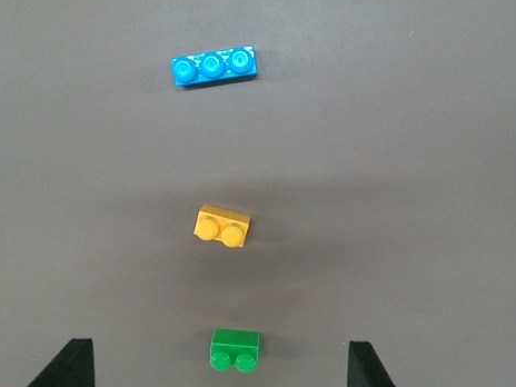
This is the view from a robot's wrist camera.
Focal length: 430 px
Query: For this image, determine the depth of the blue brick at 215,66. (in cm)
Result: 47 centimeters
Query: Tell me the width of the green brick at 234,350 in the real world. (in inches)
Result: 2 inches
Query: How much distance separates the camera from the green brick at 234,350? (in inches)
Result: 22 inches
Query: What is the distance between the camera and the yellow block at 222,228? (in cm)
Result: 52 centimeters
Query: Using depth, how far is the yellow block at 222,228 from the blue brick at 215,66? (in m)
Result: 0.19 meters
